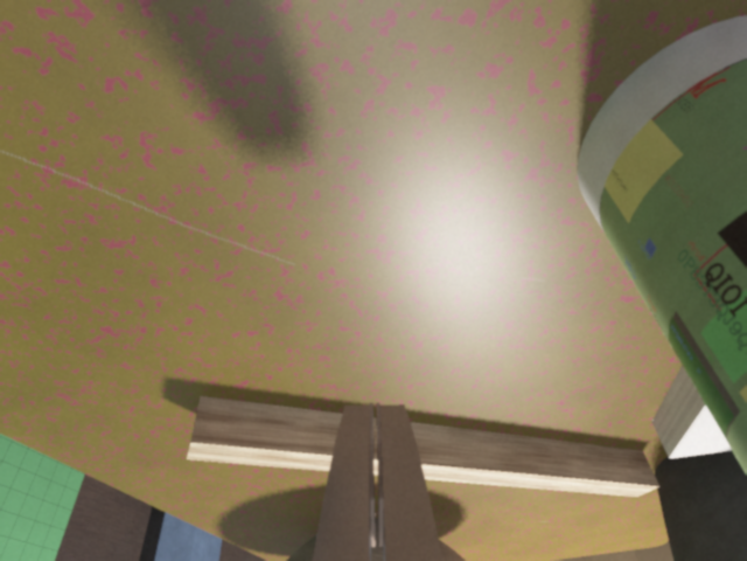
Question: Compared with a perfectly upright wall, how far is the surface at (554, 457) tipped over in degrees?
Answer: 0°

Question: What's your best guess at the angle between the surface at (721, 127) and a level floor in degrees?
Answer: 90°

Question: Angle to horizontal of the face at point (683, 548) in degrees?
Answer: 81°

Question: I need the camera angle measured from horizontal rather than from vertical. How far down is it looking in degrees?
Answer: 42°

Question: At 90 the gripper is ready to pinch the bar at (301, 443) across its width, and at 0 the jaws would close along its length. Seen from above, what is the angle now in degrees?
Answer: 22°

